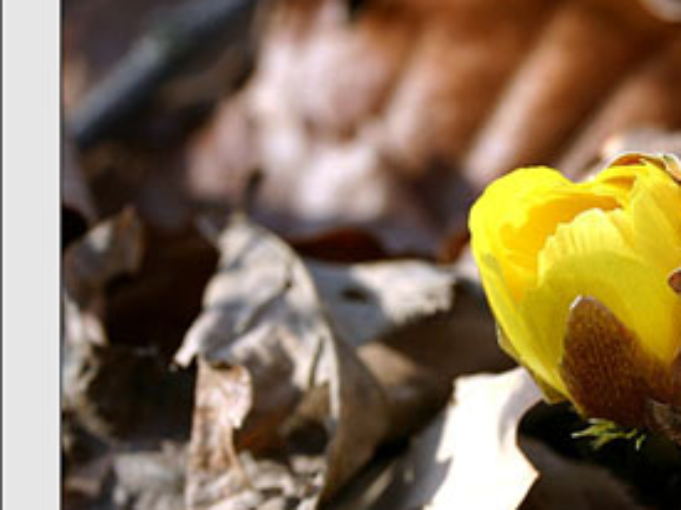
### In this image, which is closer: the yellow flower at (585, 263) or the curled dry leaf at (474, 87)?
yellow flower

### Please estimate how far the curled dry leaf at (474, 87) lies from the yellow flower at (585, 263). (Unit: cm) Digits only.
16.6

